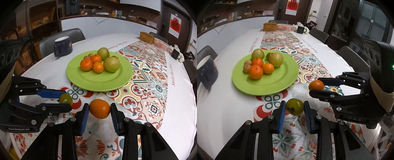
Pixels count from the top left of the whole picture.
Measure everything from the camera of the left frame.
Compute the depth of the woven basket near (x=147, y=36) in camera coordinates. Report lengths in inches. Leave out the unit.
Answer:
22.2
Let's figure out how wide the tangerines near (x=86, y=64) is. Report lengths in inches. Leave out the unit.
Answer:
1.6
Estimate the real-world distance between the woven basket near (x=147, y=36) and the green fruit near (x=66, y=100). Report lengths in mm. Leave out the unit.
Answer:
897
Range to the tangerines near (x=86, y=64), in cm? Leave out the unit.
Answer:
21.7
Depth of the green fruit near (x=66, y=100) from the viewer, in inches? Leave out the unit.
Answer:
4.6
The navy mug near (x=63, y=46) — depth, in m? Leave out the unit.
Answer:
0.292
